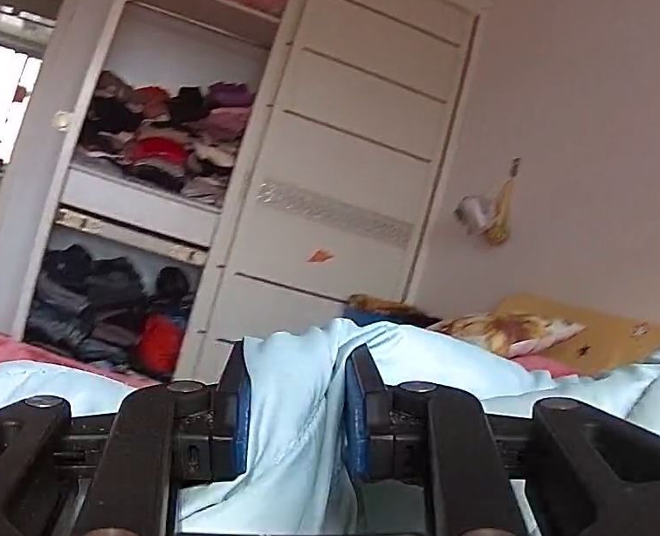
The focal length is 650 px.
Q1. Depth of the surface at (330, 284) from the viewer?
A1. approximately 8.8 feet

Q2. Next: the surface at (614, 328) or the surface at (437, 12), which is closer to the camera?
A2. the surface at (614, 328)

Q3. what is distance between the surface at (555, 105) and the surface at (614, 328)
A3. approximately 3.3 feet

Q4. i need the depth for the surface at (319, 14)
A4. approximately 8.4 feet

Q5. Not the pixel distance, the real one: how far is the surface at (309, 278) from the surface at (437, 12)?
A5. approximately 4.3 feet

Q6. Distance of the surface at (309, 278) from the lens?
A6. approximately 8.7 feet

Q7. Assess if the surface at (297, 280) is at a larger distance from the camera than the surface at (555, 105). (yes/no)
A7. yes

